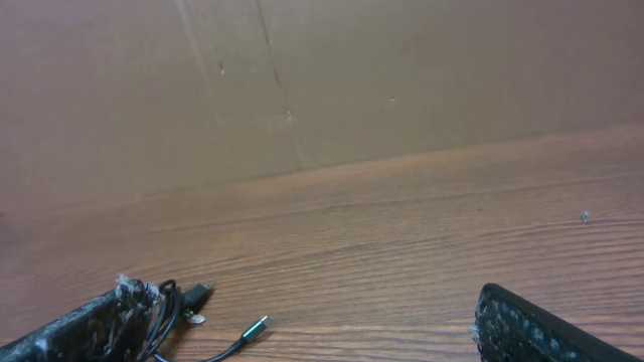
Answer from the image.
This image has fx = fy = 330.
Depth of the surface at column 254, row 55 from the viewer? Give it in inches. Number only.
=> 22.6
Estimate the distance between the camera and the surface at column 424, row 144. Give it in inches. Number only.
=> 23.5
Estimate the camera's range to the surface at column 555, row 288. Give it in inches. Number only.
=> 11.3
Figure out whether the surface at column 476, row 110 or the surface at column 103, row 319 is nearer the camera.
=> surface at column 103, row 319
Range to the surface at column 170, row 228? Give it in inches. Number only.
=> 22.1
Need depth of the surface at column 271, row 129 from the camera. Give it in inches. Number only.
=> 24.8
